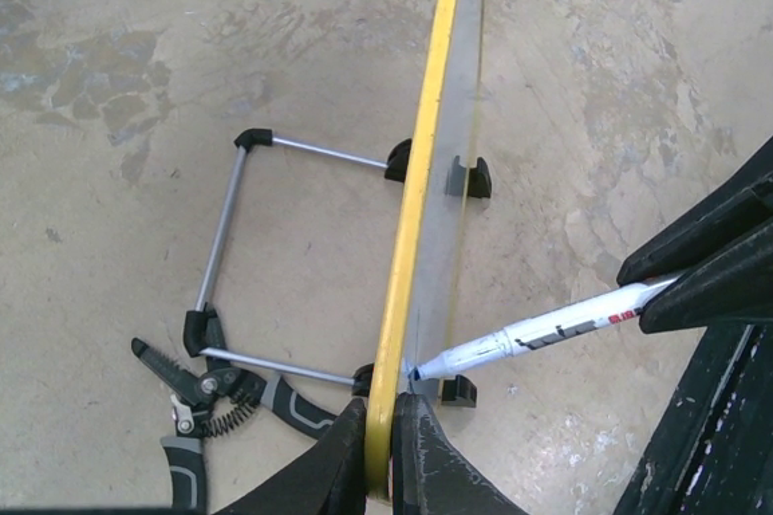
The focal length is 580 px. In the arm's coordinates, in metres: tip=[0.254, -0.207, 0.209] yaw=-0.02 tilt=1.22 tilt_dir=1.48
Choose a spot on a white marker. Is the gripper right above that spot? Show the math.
White marker: at (615, 306)
Spot straight below the gripper: (390, 405)
Error right in the image: about 0.069 m
Error up in the image: about 0.033 m
Image right, in the arm's axes = (cos(yaw), sin(yaw)) = (cos(-0.02), sin(-0.02)) = (1.000, -0.020)
Image up, in the arm's axes = (-sin(yaw), cos(yaw)) = (0.020, 1.000)
Move = error right * image right + error up * image up = 0.069 * (1.000, -0.020) + 0.033 * (0.020, 1.000) = (0.070, 0.032) m
Goal = tip + move = (0.254, -0.207) + (0.070, 0.032) = (0.324, -0.175) m
Distance to move = sqrt(0.070^2 + 0.032^2) = 0.077 m
Lined up (within 0.02 m)? 0.077 >= 0.02, so no
